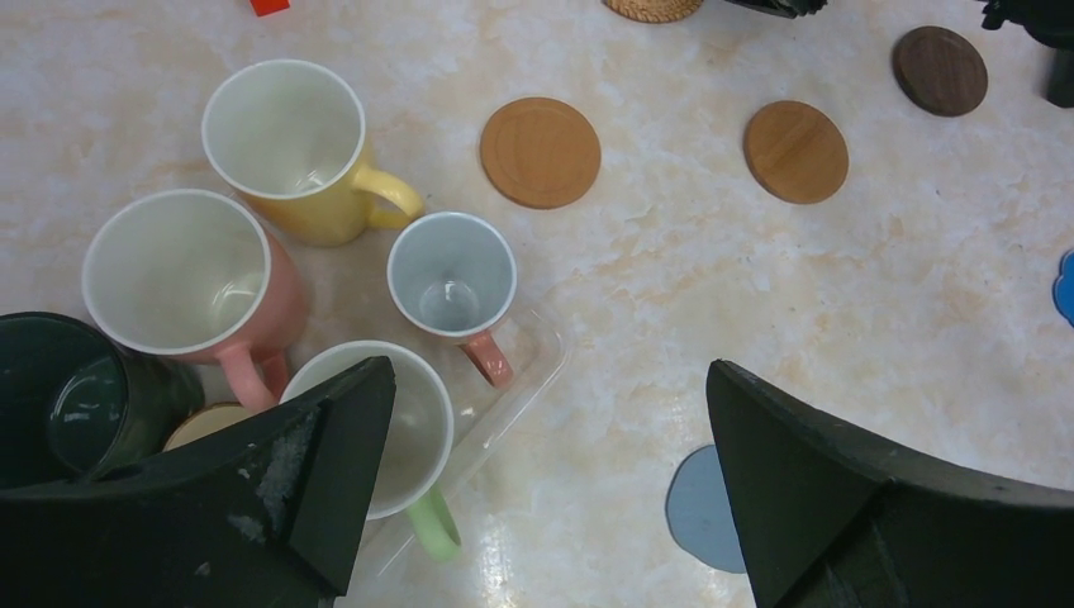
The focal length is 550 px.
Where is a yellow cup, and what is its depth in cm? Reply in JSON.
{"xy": [285, 142], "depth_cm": 33.7}
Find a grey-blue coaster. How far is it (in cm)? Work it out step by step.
Location: (699, 506)
Edges: (686, 459), (711, 566)
Size in pixels = √((711 − 686)² + (566 − 459)²) = 110 px
Real size ≈ 7.1 cm
Depth = focal length × real size ÷ size in pixels = 550 × 7.1 ÷ 110 = 35.5 cm
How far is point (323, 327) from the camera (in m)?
0.360
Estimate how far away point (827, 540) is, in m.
0.084
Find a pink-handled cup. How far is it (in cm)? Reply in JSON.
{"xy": [191, 284], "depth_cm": 32.5}
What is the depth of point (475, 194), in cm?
39.7
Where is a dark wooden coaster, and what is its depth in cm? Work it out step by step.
Location: (937, 63)
Edges: (905, 35), (975, 106)
Size in pixels = √((975 − 905)² + (106 − 35)²) = 100 px
Real size ≈ 8.9 cm
Depth = focal length × real size ÷ size in pixels = 550 × 8.9 ÷ 100 = 49.0 cm
